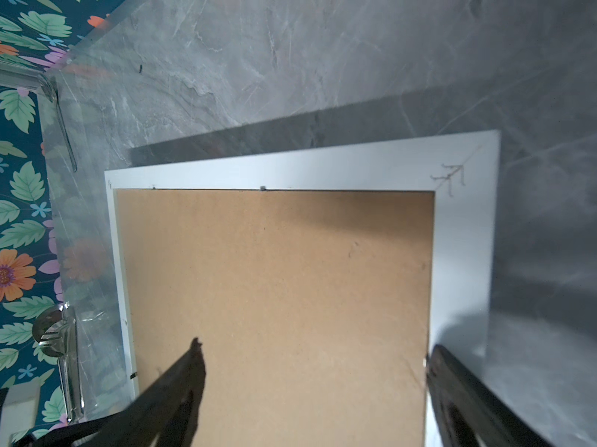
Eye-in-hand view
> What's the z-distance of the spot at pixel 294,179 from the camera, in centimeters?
Approximately 13.1 centimeters.
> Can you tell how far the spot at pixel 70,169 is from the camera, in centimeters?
Approximately 44.7 centimeters.
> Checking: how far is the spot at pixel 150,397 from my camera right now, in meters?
Approximately 0.070 meters.
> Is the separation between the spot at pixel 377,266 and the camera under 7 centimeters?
No.
